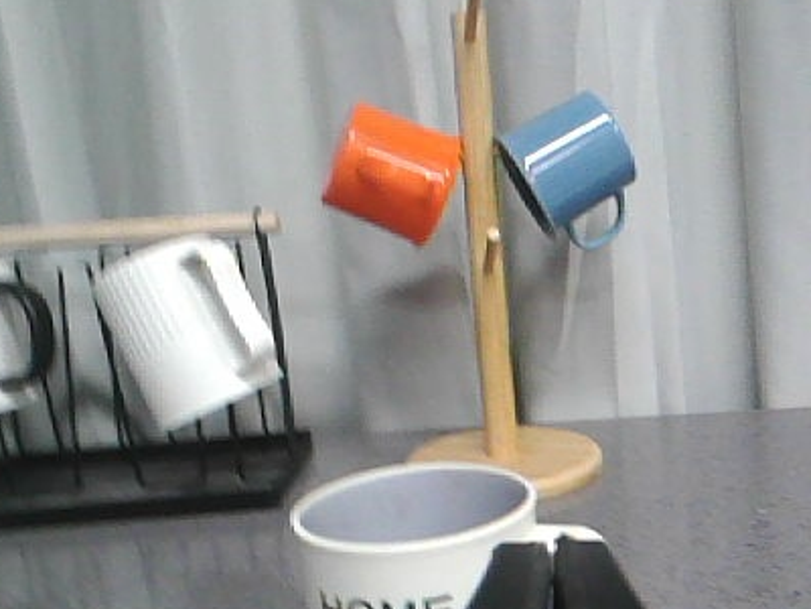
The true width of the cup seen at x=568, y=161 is 71 mm.
